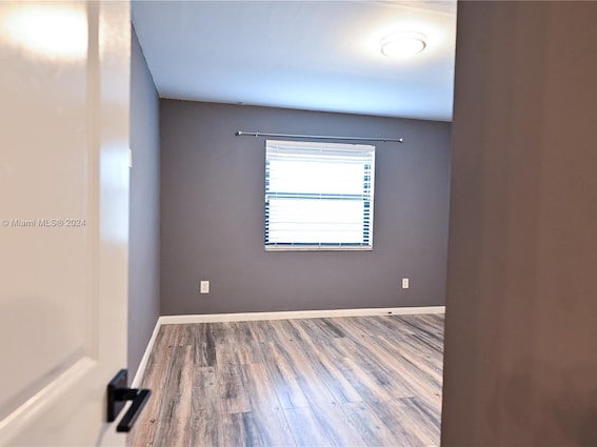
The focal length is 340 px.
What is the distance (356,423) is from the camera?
1919mm

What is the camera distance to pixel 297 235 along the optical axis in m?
3.83

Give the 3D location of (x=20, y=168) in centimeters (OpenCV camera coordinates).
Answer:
(-36, -7, 42)

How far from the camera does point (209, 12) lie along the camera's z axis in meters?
1.91

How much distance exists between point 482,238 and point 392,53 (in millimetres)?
1915

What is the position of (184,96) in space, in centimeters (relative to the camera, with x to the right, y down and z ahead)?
(-114, -128, 335)

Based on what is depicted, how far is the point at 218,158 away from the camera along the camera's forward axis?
11.8ft

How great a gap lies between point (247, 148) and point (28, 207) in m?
3.32

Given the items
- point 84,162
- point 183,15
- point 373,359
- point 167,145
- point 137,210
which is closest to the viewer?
point 84,162

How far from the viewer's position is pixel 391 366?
2676 mm

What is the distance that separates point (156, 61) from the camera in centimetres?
254

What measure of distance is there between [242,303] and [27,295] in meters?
3.37

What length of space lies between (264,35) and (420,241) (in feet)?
9.96

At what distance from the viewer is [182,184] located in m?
3.53

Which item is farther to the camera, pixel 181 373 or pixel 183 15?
pixel 181 373

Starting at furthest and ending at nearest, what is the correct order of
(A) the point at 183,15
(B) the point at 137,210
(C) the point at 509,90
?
(B) the point at 137,210 > (A) the point at 183,15 > (C) the point at 509,90

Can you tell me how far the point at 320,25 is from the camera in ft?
6.75

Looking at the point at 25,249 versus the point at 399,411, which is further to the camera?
the point at 399,411

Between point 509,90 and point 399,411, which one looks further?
point 399,411

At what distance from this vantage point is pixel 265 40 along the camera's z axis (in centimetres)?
222

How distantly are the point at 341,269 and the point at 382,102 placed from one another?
1.88 metres

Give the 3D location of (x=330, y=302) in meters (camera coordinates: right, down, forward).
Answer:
(0.36, 0.92, 3.95)

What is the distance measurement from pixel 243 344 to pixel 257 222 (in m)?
1.31
